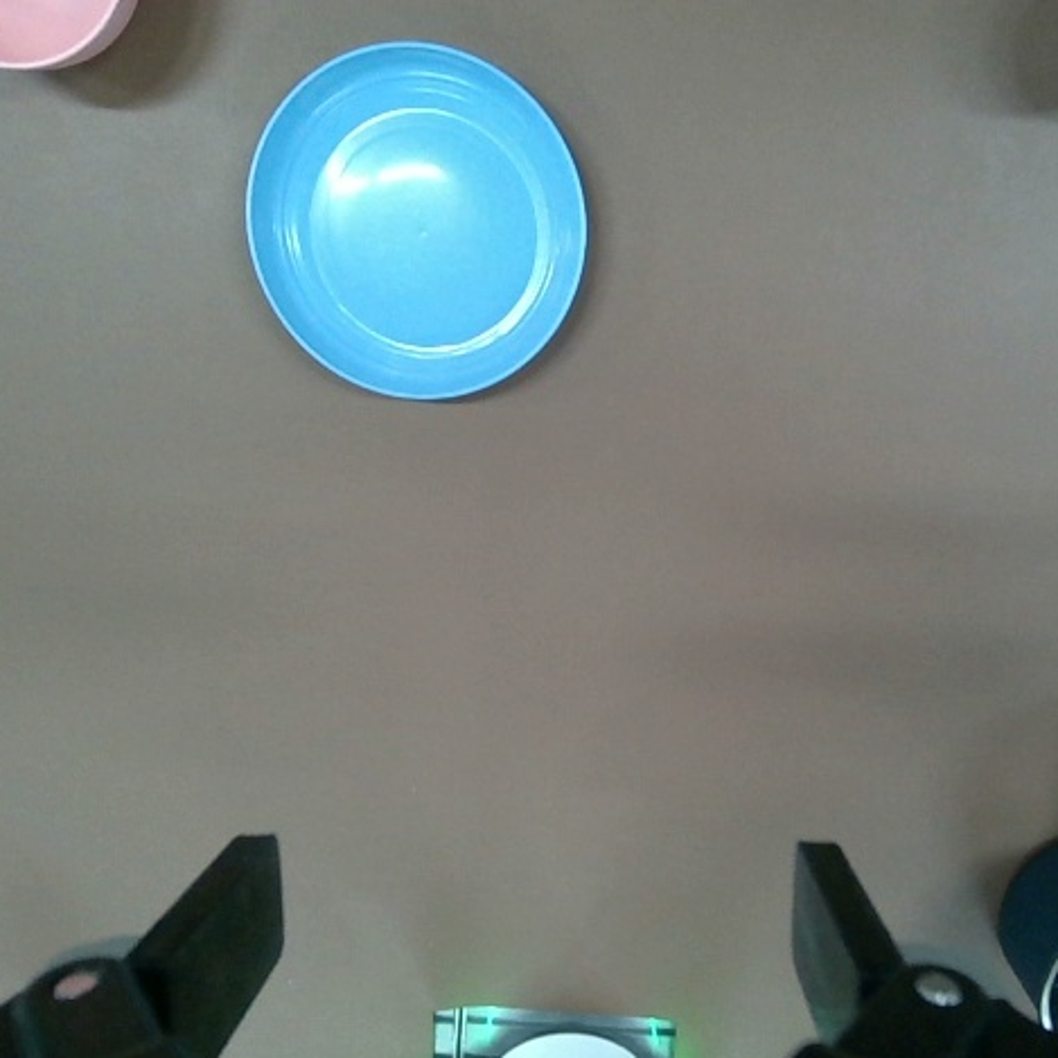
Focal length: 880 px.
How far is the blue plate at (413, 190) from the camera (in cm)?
51.8
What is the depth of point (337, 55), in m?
0.505
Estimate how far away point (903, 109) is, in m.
0.514
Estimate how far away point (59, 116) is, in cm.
51.2
